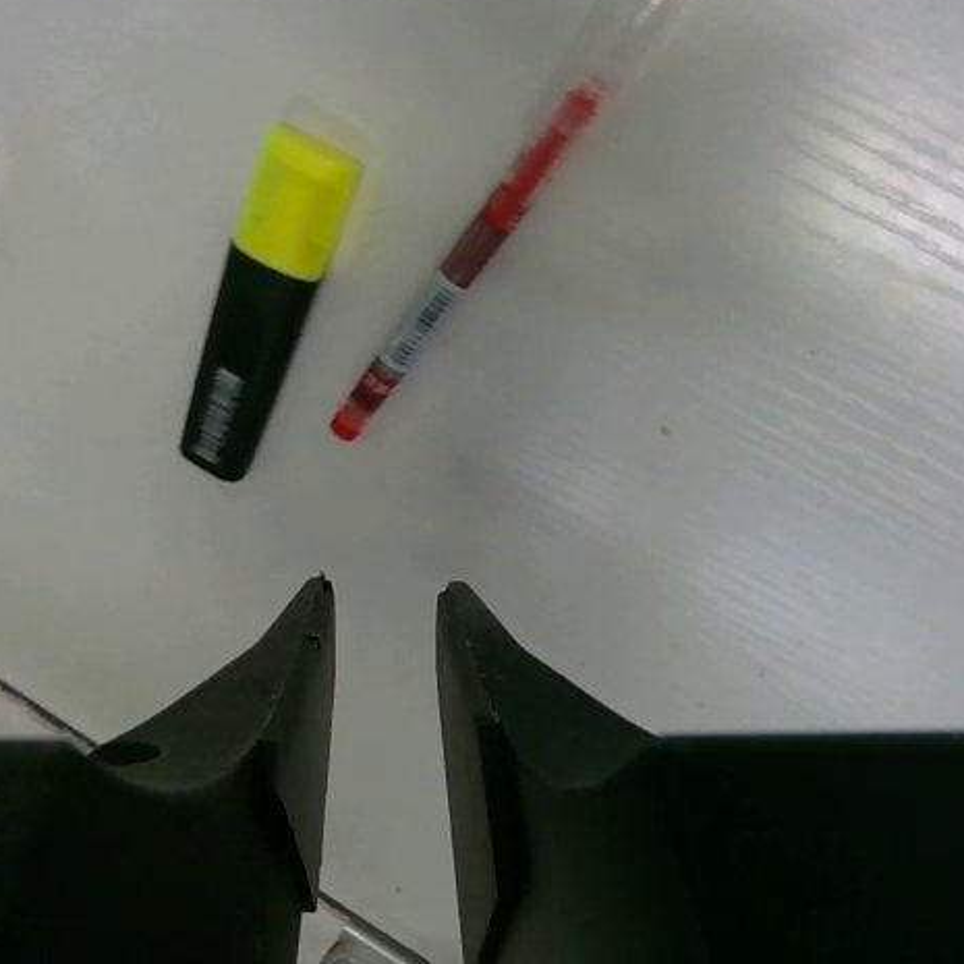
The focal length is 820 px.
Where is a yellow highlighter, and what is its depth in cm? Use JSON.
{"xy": [305, 181], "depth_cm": 20.9}
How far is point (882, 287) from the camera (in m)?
0.183
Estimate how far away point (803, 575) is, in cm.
21.3
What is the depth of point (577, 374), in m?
0.215
